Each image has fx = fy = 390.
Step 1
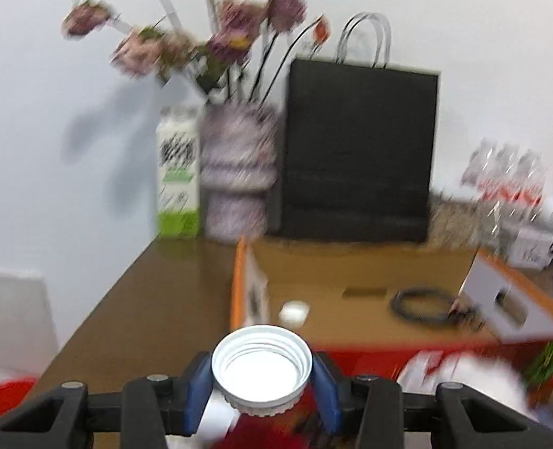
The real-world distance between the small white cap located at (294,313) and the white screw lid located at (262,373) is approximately 30cm.
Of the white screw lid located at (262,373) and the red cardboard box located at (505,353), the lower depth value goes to the white screw lid.
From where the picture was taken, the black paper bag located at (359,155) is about 65cm away.
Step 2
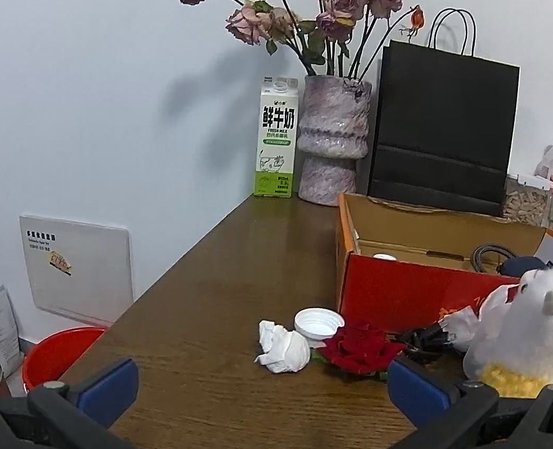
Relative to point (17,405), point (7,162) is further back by 93cm.
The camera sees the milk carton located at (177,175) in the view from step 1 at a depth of 67cm.
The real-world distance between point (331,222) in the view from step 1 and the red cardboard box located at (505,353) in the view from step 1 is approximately 42cm.
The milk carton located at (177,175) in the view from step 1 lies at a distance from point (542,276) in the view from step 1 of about 70cm.
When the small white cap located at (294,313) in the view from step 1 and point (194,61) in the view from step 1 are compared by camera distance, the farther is point (194,61) in the view from step 1.
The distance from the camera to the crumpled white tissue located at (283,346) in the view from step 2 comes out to 27cm.
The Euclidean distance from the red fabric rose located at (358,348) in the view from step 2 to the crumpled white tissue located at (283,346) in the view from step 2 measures 5cm.
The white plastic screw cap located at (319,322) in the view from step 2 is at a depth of 31cm.
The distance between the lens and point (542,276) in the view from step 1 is 61cm.
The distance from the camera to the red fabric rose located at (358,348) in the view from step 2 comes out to 26cm.
